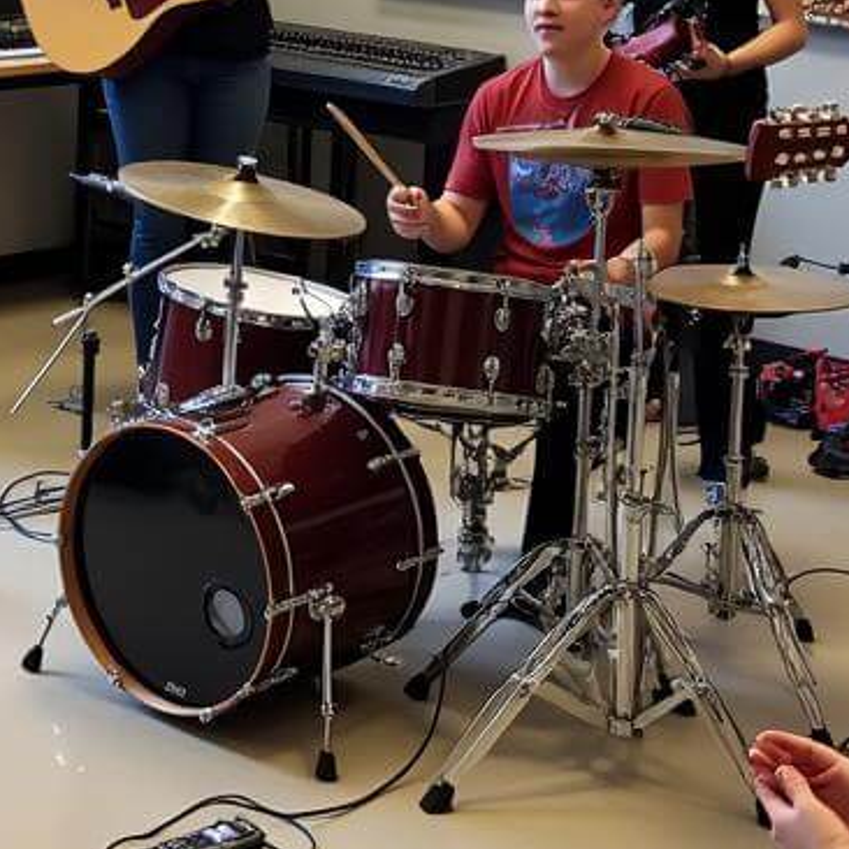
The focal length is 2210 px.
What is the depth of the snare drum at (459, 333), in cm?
339.8
